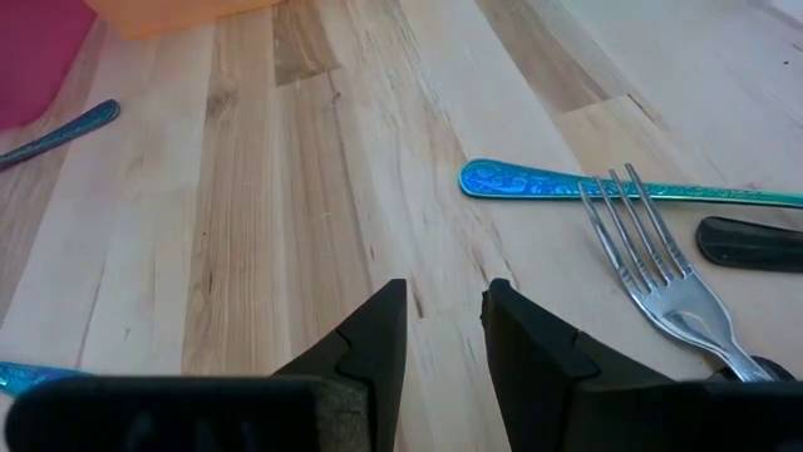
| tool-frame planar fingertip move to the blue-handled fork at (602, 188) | Right by 6.6 cm, up by 1.5 cm |
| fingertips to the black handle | 11.2 cm |
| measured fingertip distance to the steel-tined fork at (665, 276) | 8.4 cm |
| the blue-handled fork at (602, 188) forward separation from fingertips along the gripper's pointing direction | 5.7 cm |
